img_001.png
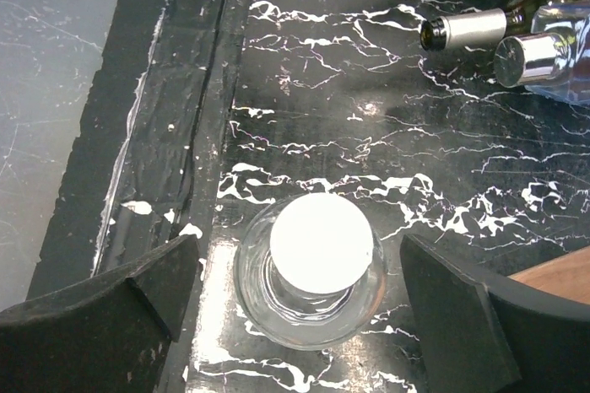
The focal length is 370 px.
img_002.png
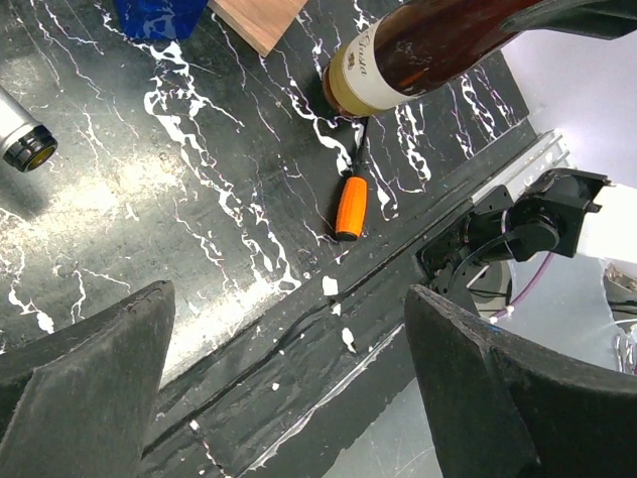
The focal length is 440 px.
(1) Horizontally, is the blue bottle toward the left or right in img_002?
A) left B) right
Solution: A)
